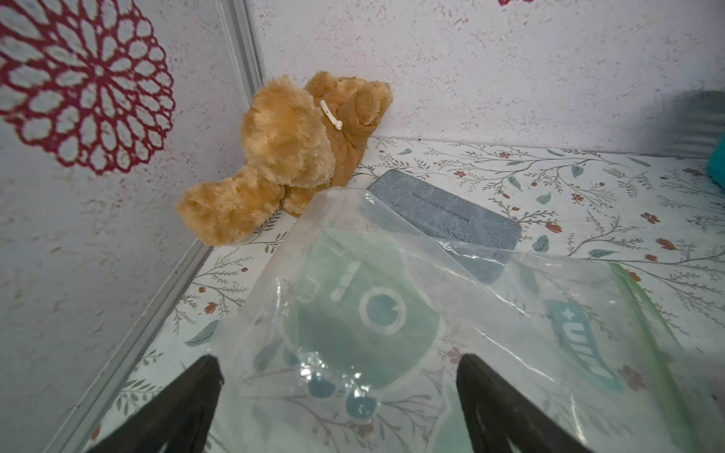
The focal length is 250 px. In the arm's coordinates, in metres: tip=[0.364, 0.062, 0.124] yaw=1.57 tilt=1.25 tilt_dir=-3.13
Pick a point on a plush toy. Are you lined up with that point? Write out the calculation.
Plush toy: at (308, 129)
Spot straight below the gripper: (354, 426)
Error right in the picture ≈ -0.023 m
Error up in the picture ≈ 0.136 m
Picture right, in the arm's axes = (cos(yaw), sin(yaw)) = (cos(1.57), sin(1.57)) = (0.001, 1.000)
Picture up, in the arm's axes = (-sin(yaw), cos(yaw)) = (-1.000, 0.001)
Move = error right × picture right + error up × picture up = -0.023 × (0.001, 1.000) + 0.136 × (-1.000, 0.001) = (-0.136, -0.023) m
New position = tip + move = (0.364, 0.062) + (-0.136, -0.023) = (0.228, 0.039) m
Length of the move = √((-0.136)² + (-0.023)²) = 0.138 m
Lined up (within 0.02 m)? 0.138 ≥ 0.02, so no
